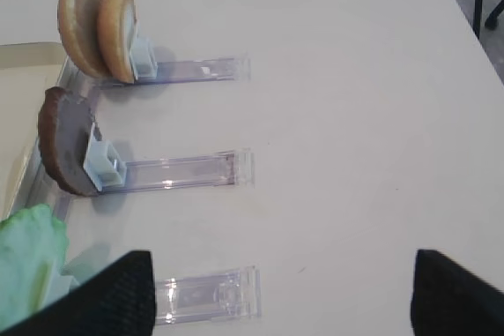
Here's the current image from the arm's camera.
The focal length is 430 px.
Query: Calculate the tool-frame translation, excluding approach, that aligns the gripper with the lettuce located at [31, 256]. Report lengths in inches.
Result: Move the gripper 6.5 inches to the left and 3.0 inches down.
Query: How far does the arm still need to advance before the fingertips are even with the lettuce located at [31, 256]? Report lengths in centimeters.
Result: 14.4 centimeters from the fingertips.
